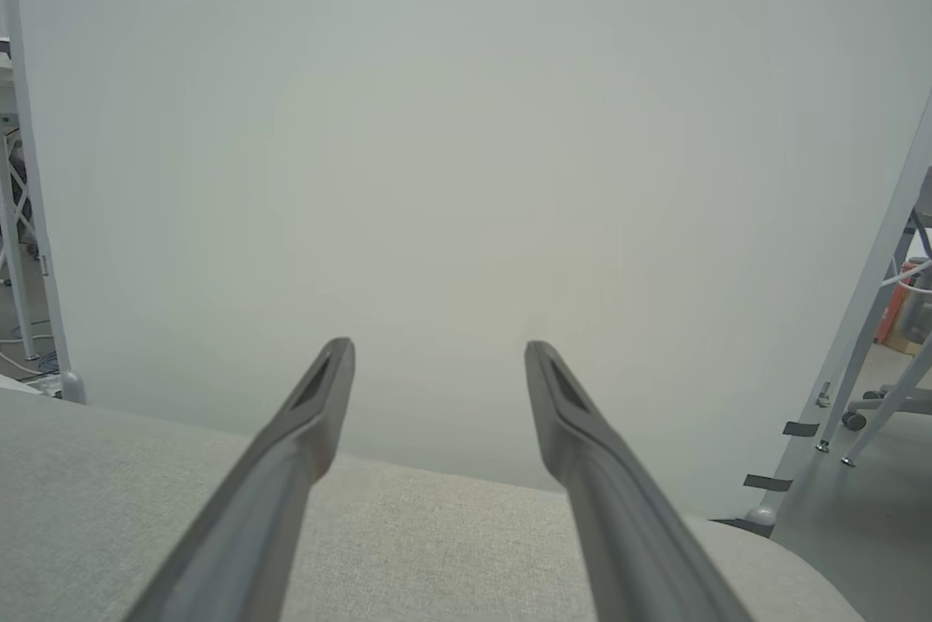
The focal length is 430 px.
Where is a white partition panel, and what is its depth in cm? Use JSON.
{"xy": [434, 175], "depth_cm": 55.6}
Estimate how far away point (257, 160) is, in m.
0.592
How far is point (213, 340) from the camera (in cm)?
69.6
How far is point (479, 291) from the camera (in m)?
0.591
